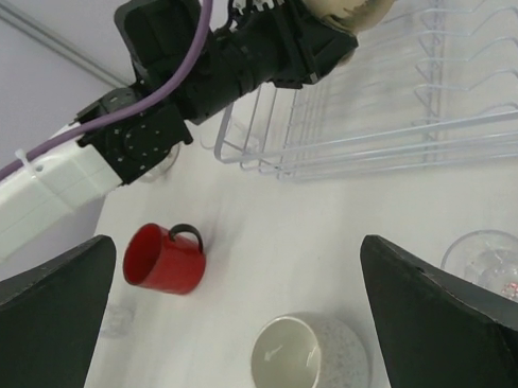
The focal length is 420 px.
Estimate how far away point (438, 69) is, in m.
0.466
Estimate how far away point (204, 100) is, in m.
0.367
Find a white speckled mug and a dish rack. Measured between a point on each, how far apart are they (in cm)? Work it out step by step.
White speckled mug: at (309, 359), depth ≈ 42.8 cm
Dish rack: at (470, 73), depth ≈ 43.8 cm
Offset across the image ≈ 34.6 cm
Depth offset = 43.8 − 42.8 = 1.0 cm
Total distance = √(offset across the image² + depth offset²) = √(34.6² + 1.0²) = 34.6 cm
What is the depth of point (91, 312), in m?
0.126
